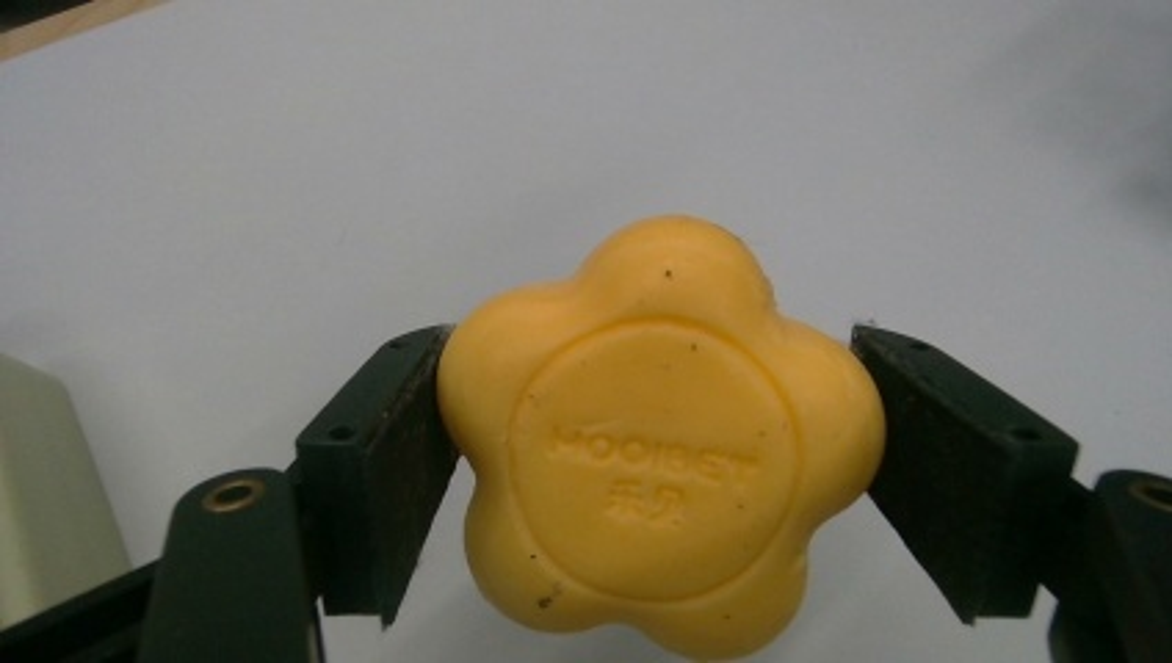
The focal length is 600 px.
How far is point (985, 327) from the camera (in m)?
0.19
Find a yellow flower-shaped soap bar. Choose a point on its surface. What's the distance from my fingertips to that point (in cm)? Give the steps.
Where the fingertips would meet: pixel (637, 371), depth ≈ 11.4 cm
Yellow flower-shaped soap bar: pixel (664, 418), depth ≈ 7.2 cm
Ahead = object depth - fingertip depth = 7.2 - 11.4 = -4.2 cm
Right of the fingertips ≈ 0.0 cm
Down from the fingertips ≈ 0.3 cm
Straight-line distance = sqrt(ahead^2 + right^2 + down^2) = sqrt((-4.2)^2 + 0.0^2 + 0.3^2) = 4.2 cm
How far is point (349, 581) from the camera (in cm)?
6.9
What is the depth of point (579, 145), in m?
0.24
